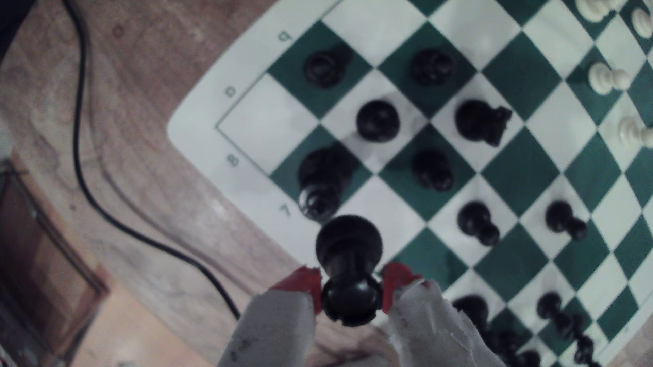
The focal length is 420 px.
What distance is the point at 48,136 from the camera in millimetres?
200

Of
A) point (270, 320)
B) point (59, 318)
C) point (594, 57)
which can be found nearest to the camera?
point (270, 320)

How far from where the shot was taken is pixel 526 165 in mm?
207

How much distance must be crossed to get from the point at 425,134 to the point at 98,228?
19.7cm

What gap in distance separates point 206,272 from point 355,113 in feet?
0.38

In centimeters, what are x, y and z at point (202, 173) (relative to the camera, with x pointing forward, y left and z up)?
(20.6, 7.2, 0.9)

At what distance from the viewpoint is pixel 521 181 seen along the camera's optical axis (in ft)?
0.68

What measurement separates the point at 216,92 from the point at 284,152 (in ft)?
0.15

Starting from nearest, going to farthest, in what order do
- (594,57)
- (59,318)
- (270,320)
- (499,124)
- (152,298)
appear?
(270,320)
(499,124)
(594,57)
(152,298)
(59,318)

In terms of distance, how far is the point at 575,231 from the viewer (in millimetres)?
185

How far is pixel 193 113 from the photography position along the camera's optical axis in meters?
0.20

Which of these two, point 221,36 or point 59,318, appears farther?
point 59,318

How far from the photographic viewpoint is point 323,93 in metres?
0.20

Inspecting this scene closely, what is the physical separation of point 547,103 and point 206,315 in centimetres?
22.7

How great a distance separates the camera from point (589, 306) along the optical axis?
0.745 ft

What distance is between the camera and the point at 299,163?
20.6 cm

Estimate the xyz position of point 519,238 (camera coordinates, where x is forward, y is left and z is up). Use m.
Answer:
(0.216, -0.098, -0.026)

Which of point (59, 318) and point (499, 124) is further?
point (59, 318)

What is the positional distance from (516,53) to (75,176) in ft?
0.86

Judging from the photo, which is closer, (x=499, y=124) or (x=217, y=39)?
(x=499, y=124)

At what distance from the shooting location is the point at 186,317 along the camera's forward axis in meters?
0.23

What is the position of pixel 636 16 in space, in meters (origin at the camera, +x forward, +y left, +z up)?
(0.177, -0.191, 0.115)

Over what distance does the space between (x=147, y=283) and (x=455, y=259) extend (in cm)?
17.9
